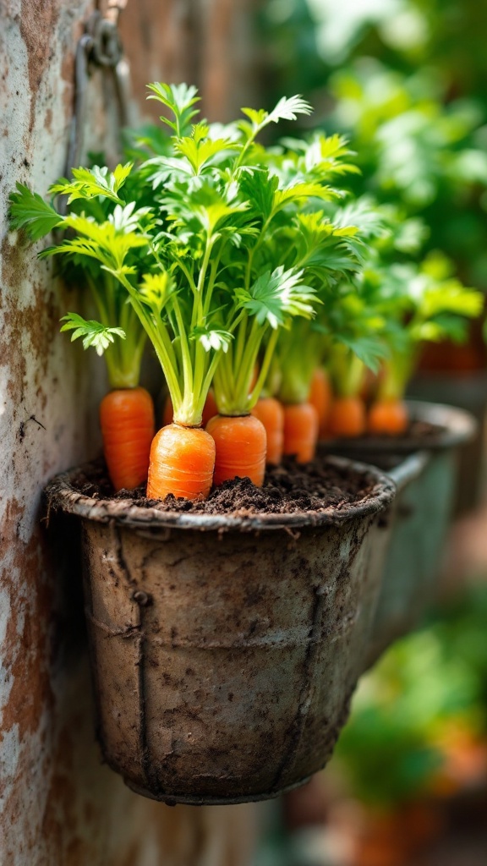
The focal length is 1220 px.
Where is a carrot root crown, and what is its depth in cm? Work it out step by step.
Pixel: (128, 435)
Endpoints: (128, 388), (128, 490)
Size in pixels = 490 - 388 = 102 px
Actual size ≈ 6.3 cm
Distance from the camera = focal length × actual size / size in pixels = 1220 × 6.3 / 102 = 75.4 cm
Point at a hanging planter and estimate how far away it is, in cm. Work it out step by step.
Pixel: (223, 638)
Endpoints: (155, 798), (331, 458)
Size in pixels = √((331 - 155)² + (798 - 458)²) = 383 px
Actual size ≈ 21.6 cm
Distance from the camera = focal length × actual size / size in pixels = 1220 × 21.6 / 383 = 68.8 cm
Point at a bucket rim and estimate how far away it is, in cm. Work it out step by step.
Pixel: (218, 522)
Endpoints: (46, 509), (392, 499)
Size in pixels = √((392 - 46)² + (509 - 499)²) = 346 px
Actual size ≈ 18.9 cm
Distance from the camera = focal length × actual size / size in pixels = 1220 × 18.9 / 346 = 66.6 cm
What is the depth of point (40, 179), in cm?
72.4
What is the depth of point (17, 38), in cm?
68.9
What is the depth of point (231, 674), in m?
0.685
